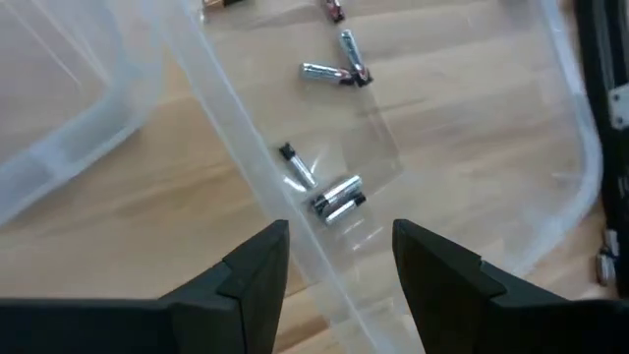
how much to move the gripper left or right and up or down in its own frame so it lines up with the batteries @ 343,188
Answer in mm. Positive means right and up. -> [14, -51]
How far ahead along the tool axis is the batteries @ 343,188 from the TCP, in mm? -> 175
